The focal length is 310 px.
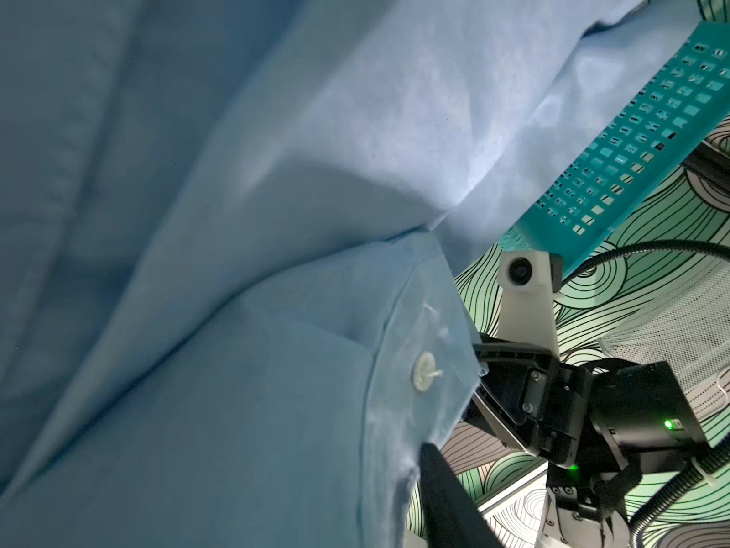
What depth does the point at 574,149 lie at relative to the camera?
0.594 ft

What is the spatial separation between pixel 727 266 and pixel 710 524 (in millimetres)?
451

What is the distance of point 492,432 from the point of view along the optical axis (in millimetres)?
220

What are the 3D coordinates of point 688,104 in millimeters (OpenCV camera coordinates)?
(267, -130, 258)

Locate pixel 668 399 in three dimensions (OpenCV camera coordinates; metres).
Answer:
(0.223, 0.086, 0.226)

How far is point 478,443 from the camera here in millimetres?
737

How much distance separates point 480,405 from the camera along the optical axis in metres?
0.196

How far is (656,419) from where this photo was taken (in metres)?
0.227

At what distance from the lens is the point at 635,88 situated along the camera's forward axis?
0.545 feet

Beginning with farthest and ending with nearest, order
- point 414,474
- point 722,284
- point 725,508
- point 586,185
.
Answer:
point 725,508, point 722,284, point 586,185, point 414,474

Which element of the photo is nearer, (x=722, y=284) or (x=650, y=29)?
(x=650, y=29)

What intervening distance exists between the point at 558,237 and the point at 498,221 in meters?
0.127

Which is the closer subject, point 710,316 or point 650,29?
point 650,29

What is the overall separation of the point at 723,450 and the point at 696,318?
0.401 m

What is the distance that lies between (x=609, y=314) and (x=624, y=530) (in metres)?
0.449

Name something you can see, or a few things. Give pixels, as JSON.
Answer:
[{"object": "buttoned cuff", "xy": [424, 375]}]

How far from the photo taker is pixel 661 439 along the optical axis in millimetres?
228

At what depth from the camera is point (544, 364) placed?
210 millimetres
